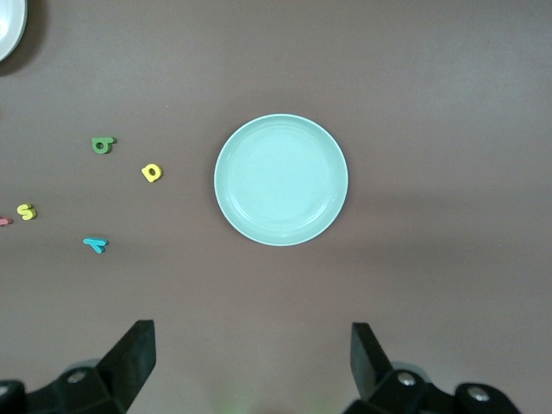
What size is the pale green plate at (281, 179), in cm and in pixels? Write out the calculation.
Actual span ≈ 20.0 cm
Opposite edges: (233, 227), (328, 133)
Apparent span = √((328 - 233)² + (227 - 133)²) = 134 px
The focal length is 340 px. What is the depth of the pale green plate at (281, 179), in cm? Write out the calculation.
Depth = focal length · actual span / apparent span = 340 · 20.0 / 134 = 50.7 cm
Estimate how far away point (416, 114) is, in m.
0.495
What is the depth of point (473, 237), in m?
0.545
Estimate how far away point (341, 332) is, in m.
0.590
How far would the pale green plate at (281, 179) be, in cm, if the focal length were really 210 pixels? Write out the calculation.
Depth = focal length · actual span / apparent span = 210 · 20.0 / 134 = 31.3 cm
